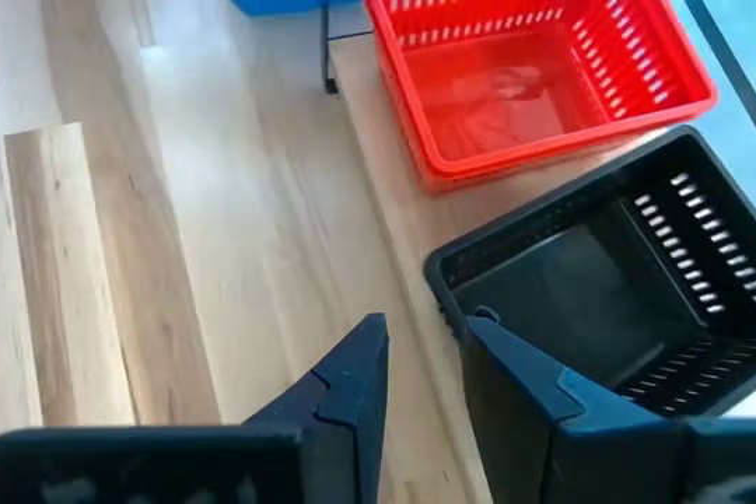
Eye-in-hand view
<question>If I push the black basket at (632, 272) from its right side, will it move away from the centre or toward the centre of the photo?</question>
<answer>toward the centre</answer>
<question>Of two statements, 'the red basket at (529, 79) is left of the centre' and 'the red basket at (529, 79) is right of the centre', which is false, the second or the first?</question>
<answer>the first</answer>
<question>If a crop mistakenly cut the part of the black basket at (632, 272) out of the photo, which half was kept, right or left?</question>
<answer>left</answer>
